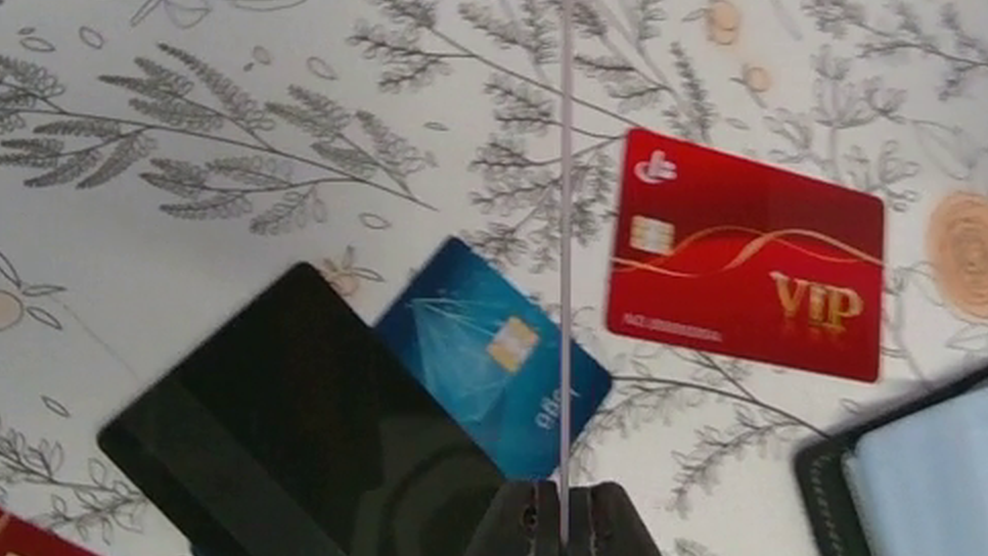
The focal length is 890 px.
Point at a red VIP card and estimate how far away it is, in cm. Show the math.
Pixel: (747, 244)
Edge pixels: (734, 354), (770, 167)
Apparent span = sqrt((770 - 734)^2 + (354 - 167)^2) = 190 px
True span: about 5.3 cm
Distance = focal length * true span / apparent span = 890 * 5.3 / 190 = 24.8 cm
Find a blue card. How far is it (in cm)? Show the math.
Pixel: (465, 330)
Edge pixels: (413, 281), (559, 427)
Apparent span = sqrt((559 - 413)^2 + (427 - 281)^2) = 206 px
True span: about 4.8 cm
Distance = focal length * true span / apparent span = 890 * 4.8 / 206 = 20.7 cm
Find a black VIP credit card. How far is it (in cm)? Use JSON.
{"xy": [289, 446], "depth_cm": 18.2}
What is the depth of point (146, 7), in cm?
19.0
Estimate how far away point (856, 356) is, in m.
0.242
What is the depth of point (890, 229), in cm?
25.7
